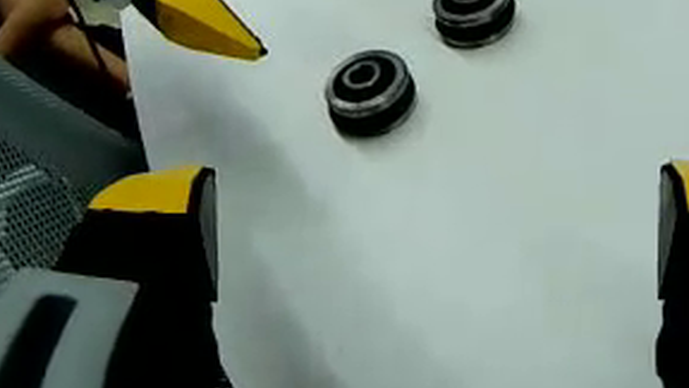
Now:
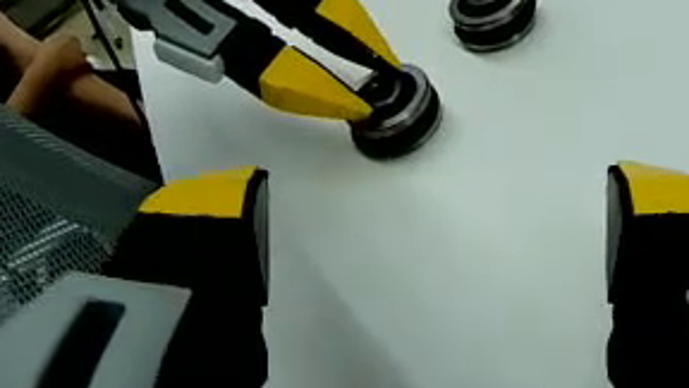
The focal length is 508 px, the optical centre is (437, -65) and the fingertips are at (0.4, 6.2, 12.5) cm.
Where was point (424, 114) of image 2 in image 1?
[399, 100]
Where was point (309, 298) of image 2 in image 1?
[282, 266]
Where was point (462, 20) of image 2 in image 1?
[444, 15]
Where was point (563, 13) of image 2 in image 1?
[541, 18]
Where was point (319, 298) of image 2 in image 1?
[291, 268]
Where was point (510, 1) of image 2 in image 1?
[491, 2]
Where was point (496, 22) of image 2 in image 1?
[476, 21]
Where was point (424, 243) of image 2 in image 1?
[391, 222]
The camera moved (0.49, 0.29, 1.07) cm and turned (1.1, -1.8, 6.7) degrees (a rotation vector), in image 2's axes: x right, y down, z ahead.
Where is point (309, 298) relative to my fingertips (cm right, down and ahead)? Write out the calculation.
Match in image 1: (282, 266)
Lens distortion: too large to triangulate
Depth ~ 15.0 cm
Right of the camera ~ -4.8 cm
Down from the camera ~ 13.6 cm
From the fingertips = (right, down, depth) - fingertips = (-4.8, 13.6, 15.0) - (0.4, 6.2, 12.5) = (-5.2, 7.4, 2.5) cm
Between the fingers? no
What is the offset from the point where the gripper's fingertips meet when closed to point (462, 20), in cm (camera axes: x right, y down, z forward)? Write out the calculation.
Match in image 1: (444, 15)
Lens distortion: small
Corrected for the turn = (444, 15) rotated by (-1.1, 1.8, -6.7) degrees = (470, 23)
Parallax in x = 470 - 462 = 8 px, too small to triangulate
Depth ~ 24.5 cm
Right of the camera = (x - centre x) * depth / focal length = (462 - 437) * 24.5 / 508 = 1.2 cm
Down from the camera = (y - centre y) * depth / focal length = (20 - (-65)) * 24.5 / 508 = 4.1 cm
From the fingertips = (right, down, depth) - fingertips = (1.2, 4.1, 24.5) - (0.4, 6.2, 12.5) = (0.8, -2.1, 12.0) cm
Between the fingers? no
